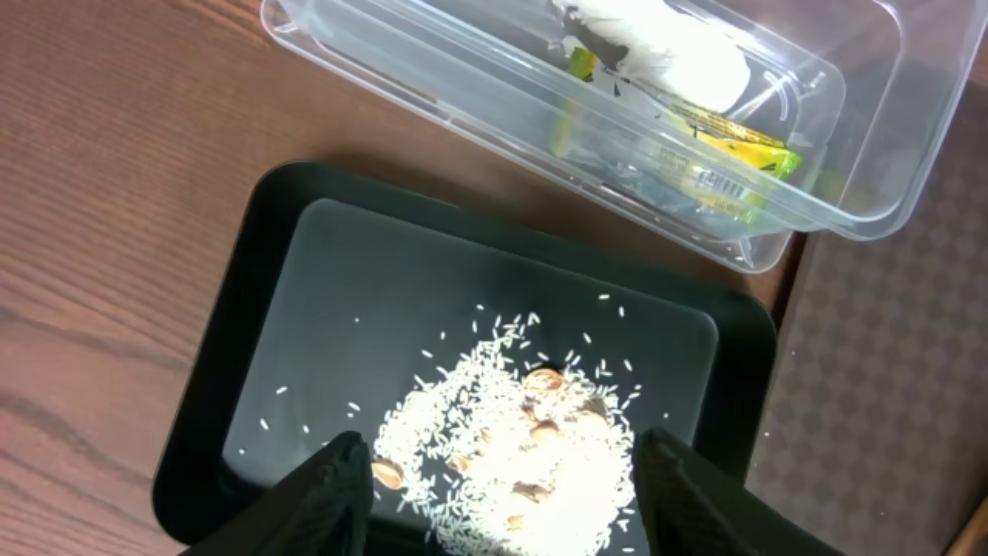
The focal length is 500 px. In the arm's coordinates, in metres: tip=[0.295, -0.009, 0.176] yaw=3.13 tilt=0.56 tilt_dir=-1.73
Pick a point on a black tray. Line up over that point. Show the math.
Black tray: pixel (368, 264)
Going straight down, the gripper lands at: (464, 371)
Error right in the picture ≈ -0.054 m
Error up in the picture ≈ 0.058 m
Picture right, in the arm's axes = (cos(yaw), sin(yaw)) = (cos(3.13), sin(3.13)) = (-1.000, 0.012)
Picture up, in the arm's axes = (-sin(yaw), cos(yaw)) = (-0.012, -1.000)
Move = error right × picture right + error up × picture up = -0.054 × (-1.000, 0.012) + 0.058 × (-0.012, -1.000) = (0.053, -0.059) m
Target = tip + move = (0.295, -0.009) + (0.053, -0.059) = (0.348, -0.068) m
Length of the move = √(0.053² + (-0.059)²) = 0.079 m
Lined up before the move (within 0.02 m)? 0.079 ≥ 0.02, so no
